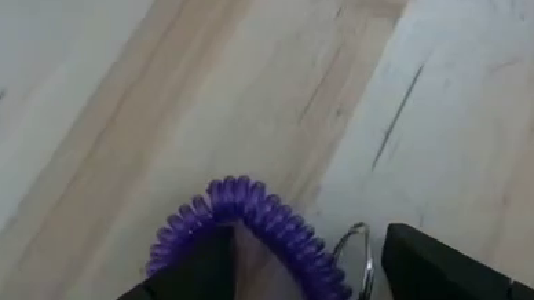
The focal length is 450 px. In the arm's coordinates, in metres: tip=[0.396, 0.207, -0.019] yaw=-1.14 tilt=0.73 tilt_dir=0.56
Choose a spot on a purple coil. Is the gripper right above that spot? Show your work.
Purple coil: at (253, 291)
Where the gripper would land: (323, 252)
Error right in the picture ~ -0.014 m
Error up in the picture ~ -0.010 m
Picture right, in the arm's axes = (cos(yaw), sin(yaw)) = (cos(-1.14), sin(-1.14)) = (0.418, -0.909)
Picture up, in the arm's axes = (-sin(yaw), cos(yaw)) = (0.909, 0.418)
Move = error right * picture right + error up * picture up = -0.014 * (0.418, -0.909) + (-0.010) * (0.909, 0.418) = (-0.015, 0.009) m
New position = tip + move = (0.396, 0.207) + (-0.015, 0.009) = (0.381, 0.216) m
Length of the move = sqrt((-0.015)**2 + 0.009**2) = 0.017 m
Lined up (within 0.02 m)? 0.017 < 0.02, so yes
